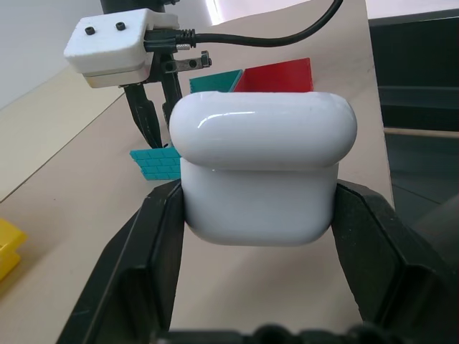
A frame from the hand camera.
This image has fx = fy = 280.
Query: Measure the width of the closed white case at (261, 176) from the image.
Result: 4.8 cm
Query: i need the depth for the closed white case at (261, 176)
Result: 8.4 cm
